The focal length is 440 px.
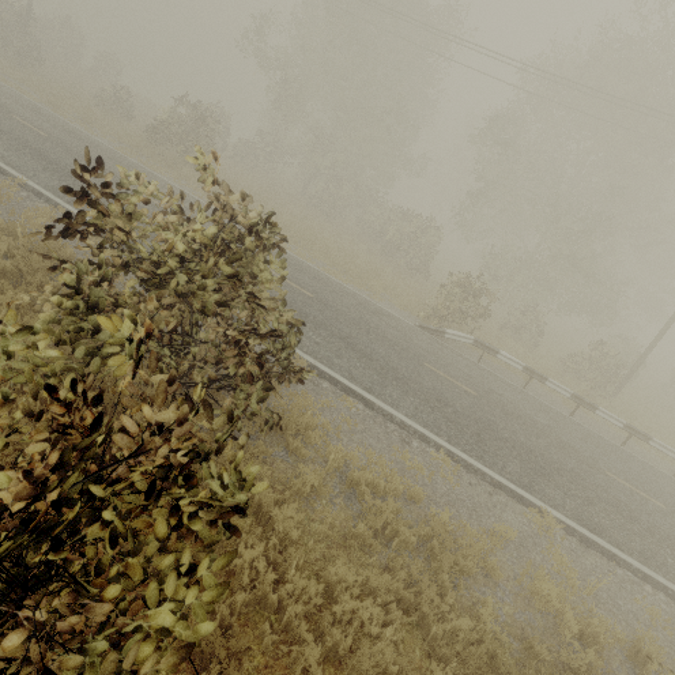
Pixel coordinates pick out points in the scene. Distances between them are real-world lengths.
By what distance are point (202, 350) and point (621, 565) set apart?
930cm

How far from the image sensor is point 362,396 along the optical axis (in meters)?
9.83

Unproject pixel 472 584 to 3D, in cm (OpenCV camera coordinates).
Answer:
(206, 375, 641)

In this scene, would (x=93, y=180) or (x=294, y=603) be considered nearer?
(x=294, y=603)

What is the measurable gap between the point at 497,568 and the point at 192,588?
596 cm

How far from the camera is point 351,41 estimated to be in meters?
24.8

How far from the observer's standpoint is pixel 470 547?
23.3 ft

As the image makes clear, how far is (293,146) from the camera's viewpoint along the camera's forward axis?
33.5 meters

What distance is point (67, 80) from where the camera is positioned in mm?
31353

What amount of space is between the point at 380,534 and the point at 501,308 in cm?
2674

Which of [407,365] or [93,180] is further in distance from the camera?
[93,180]

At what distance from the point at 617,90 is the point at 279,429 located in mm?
26787

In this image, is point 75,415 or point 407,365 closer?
point 75,415

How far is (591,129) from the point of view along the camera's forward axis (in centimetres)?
2393

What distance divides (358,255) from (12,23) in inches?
1018

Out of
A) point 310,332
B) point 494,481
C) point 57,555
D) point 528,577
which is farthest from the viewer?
point 310,332

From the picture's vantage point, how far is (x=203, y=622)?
2147mm

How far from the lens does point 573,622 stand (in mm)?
6090

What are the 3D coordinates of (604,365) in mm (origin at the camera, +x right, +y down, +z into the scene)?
(12187, 1288, 19182)

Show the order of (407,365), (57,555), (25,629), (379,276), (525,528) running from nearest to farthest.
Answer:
(25,629) < (57,555) < (525,528) < (407,365) < (379,276)

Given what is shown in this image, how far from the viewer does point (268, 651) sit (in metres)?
4.55

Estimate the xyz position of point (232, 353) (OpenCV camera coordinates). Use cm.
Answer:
(-125, 19, 527)
